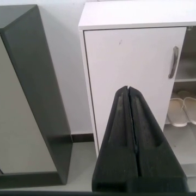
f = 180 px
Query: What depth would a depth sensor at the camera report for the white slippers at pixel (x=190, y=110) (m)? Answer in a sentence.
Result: The depth is 0.697m.
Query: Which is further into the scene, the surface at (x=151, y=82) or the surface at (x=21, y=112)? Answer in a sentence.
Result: It's the surface at (x=21, y=112).
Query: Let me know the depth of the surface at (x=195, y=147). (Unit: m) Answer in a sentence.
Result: The depth is 0.800m.
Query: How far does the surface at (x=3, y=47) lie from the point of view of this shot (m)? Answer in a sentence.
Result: I'd say 0.449m.
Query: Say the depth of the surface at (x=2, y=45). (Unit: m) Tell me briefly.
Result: 0.447m from the camera.
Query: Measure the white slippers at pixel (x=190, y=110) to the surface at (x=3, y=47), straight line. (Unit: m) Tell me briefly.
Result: About 0.677m apart.
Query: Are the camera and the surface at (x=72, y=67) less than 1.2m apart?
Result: Yes.
